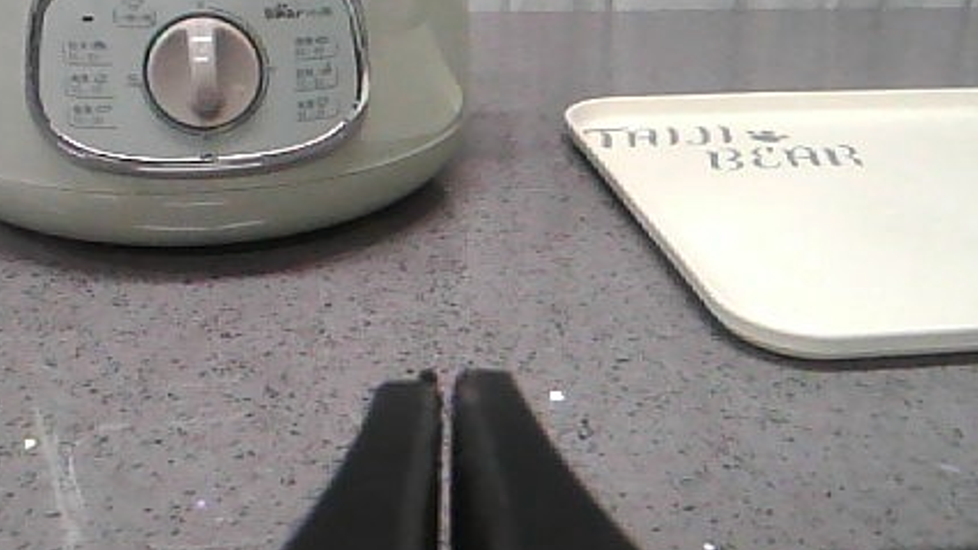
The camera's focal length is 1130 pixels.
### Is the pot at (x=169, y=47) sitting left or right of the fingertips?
Left.

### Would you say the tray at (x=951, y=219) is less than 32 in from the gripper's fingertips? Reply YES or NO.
YES.

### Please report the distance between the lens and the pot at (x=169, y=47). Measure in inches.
15.4 in.

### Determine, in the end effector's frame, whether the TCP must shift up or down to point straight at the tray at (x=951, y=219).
Down.

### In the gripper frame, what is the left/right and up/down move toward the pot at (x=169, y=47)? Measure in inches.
Left: 3.4 in / down: 1.3 in.

